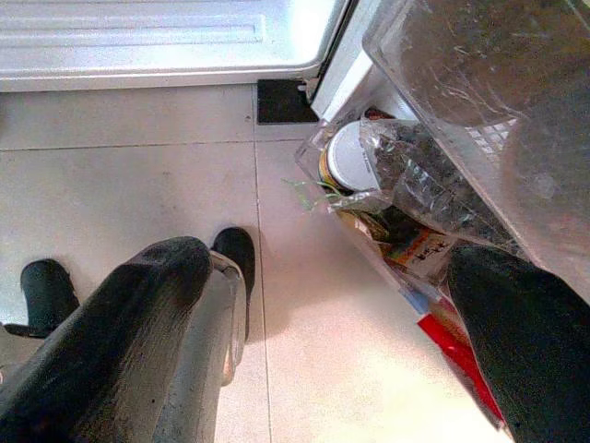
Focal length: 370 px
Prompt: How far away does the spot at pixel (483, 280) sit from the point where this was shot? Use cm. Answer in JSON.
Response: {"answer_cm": 8.5}

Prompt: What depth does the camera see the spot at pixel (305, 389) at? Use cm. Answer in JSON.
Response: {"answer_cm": 64.0}

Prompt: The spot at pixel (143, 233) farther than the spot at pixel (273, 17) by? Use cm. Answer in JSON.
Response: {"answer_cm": 9.4}

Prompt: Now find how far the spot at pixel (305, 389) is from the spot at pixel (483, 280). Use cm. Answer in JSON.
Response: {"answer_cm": 62.3}

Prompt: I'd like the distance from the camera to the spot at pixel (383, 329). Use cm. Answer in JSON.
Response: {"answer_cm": 65.1}

